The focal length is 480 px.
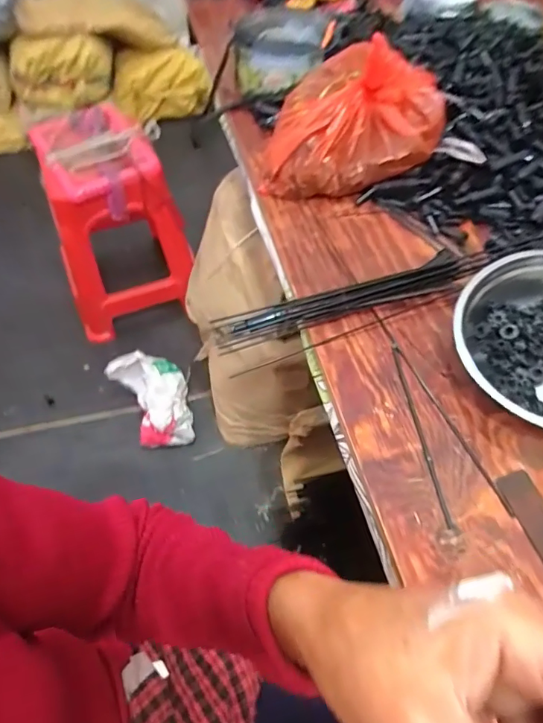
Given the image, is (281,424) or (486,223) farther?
(281,424)

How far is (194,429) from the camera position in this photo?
1.309m

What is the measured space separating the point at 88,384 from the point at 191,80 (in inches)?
61.28

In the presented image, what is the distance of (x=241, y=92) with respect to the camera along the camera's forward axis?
0.920 meters

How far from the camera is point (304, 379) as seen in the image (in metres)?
1.063

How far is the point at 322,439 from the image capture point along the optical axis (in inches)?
46.42

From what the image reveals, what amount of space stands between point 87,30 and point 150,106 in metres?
0.377

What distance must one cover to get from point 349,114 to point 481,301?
1.098ft

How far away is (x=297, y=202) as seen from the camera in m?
0.742

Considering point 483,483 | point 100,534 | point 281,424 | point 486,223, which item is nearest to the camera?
point 100,534

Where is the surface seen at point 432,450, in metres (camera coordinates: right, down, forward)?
(0.167, 0.094, 0.504)

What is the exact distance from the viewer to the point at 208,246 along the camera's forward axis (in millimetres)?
1154

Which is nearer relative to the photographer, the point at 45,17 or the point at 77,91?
the point at 45,17

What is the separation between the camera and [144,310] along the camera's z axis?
151.0cm

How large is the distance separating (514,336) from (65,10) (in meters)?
2.151

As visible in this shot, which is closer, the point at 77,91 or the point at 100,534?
the point at 100,534

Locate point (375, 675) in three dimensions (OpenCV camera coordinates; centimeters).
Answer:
(3.6, 10.8, 15.9)

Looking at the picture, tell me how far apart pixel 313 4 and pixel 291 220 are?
648mm

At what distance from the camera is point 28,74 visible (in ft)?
6.663

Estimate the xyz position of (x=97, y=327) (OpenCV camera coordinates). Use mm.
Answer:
(-561, -106, 1533)

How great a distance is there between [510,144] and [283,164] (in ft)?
1.156

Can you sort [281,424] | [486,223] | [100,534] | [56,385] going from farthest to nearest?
1. [56,385]
2. [281,424]
3. [486,223]
4. [100,534]

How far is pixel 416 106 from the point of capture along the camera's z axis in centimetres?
73.5
